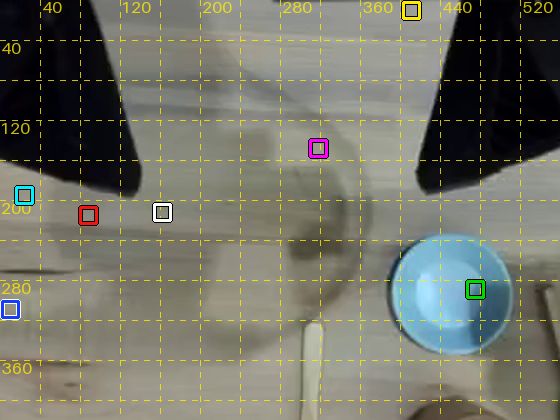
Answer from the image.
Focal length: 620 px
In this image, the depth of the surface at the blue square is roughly 41.2 centimetres.
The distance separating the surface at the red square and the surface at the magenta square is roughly 16.4 centimetres.
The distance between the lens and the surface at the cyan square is 42.4 centimetres.
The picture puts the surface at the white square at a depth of 42.1 centimetres.
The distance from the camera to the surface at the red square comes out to 42.1 centimetres.
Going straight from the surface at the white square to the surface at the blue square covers 12.0 centimetres.
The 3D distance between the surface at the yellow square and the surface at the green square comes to 20.1 centimetres.
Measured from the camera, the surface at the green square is 40.6 centimetres away.
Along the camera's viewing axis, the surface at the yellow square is 44.1 centimetres out.
